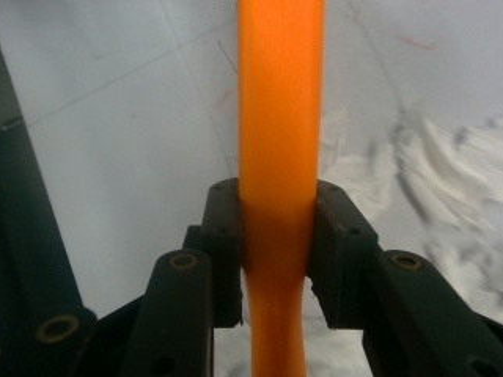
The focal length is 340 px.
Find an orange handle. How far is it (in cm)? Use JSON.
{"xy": [279, 22], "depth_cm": 8.1}
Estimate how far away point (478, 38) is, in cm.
16.4
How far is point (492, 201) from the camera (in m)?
0.156
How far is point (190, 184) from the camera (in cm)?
18.3
